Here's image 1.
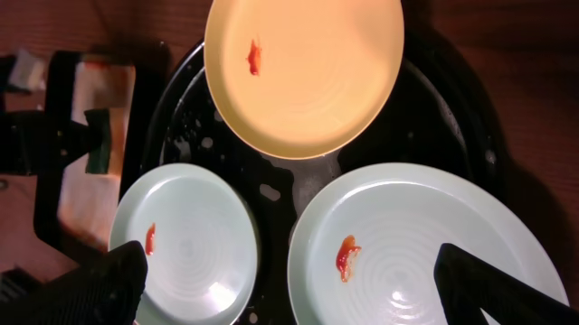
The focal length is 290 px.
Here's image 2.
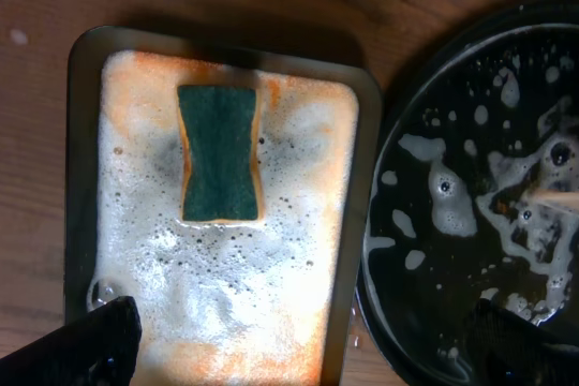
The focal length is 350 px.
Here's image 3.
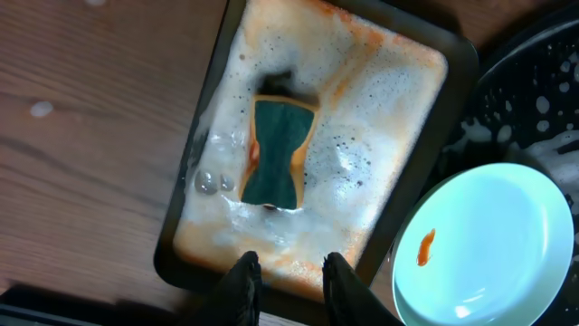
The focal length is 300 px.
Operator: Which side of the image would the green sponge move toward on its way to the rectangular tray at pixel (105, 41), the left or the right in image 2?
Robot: left
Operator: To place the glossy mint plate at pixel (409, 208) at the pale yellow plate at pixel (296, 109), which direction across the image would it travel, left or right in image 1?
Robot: left
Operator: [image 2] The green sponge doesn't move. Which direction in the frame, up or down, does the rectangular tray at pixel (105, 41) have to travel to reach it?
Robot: down
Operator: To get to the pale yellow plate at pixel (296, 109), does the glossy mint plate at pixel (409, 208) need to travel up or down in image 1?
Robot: up
